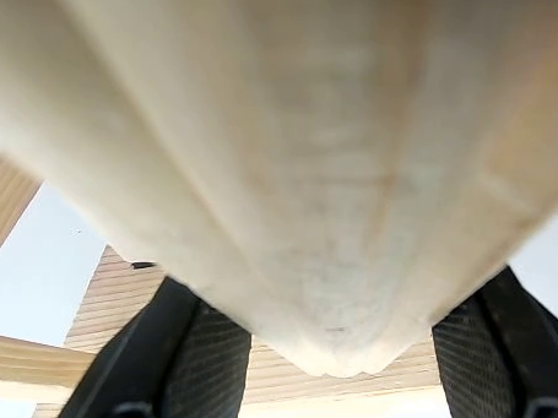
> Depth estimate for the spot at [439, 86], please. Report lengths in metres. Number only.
0.040
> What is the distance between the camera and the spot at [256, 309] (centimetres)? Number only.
6.9
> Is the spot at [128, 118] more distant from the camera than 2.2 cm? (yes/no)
Yes
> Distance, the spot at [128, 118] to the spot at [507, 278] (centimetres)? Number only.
6.4
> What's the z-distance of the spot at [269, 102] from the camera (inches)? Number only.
1.7
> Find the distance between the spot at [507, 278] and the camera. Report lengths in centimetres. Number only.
6.1
